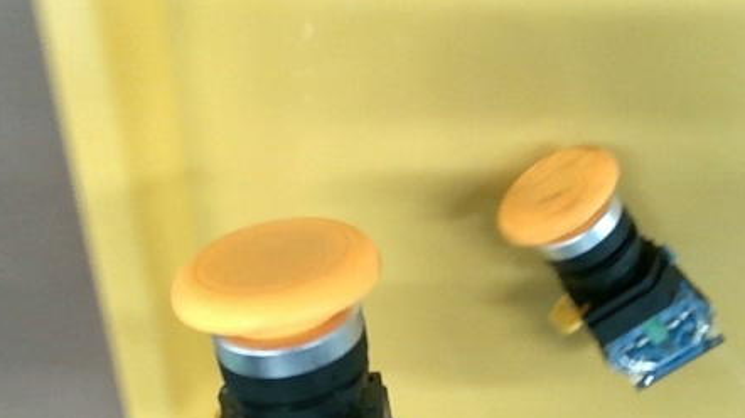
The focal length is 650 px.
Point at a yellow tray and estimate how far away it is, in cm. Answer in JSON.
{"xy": [351, 27], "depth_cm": 19.5}
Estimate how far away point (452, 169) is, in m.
0.214
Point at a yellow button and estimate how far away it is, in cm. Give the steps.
Position in the image: (277, 282)
Opposite edges: (173, 289), (378, 276)
Apparent size = √((378 − 173)² + (289 − 276)²) = 205 px
Real size ≈ 4.1 cm
Depth = focal length × real size ÷ apparent size = 650 × 4.1 ÷ 205 = 13.0 cm
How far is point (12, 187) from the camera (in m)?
0.215
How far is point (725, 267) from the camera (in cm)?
23.1
